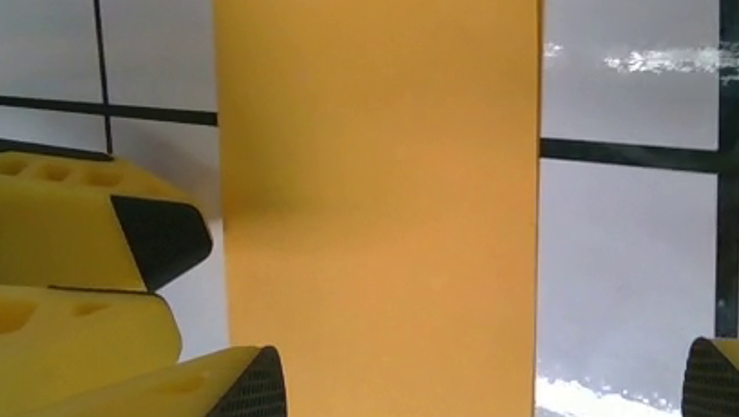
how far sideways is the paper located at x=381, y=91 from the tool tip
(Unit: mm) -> Left 22 mm.
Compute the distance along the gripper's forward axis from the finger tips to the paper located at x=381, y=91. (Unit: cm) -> Roughly 8 cm.
